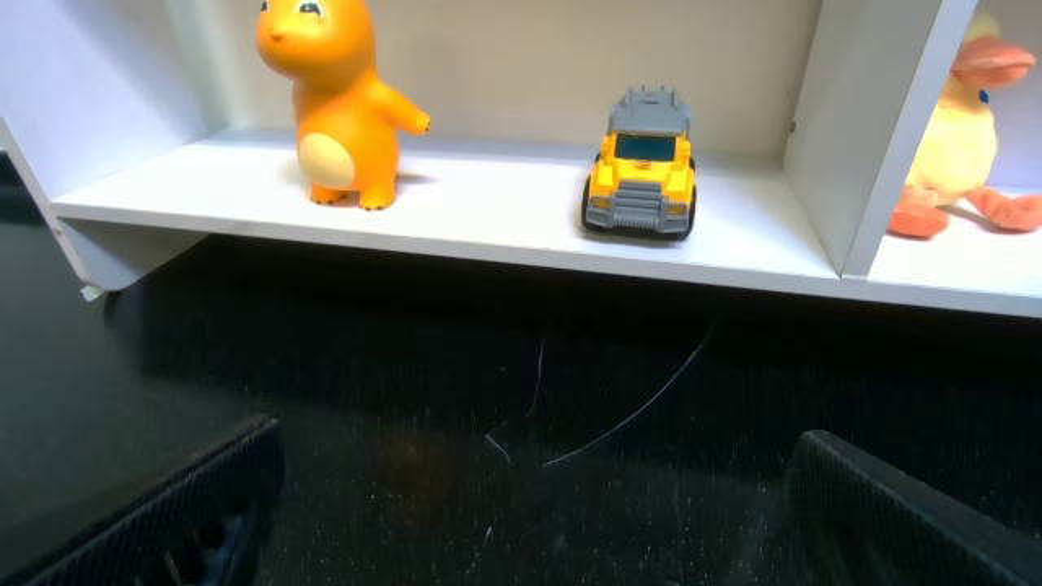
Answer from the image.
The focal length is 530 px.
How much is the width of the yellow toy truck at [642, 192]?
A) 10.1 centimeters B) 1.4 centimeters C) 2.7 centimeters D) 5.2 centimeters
D
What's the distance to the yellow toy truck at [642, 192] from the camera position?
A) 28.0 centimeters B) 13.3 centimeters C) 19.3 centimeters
A
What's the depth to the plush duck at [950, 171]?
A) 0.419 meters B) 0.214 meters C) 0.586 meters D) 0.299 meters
D
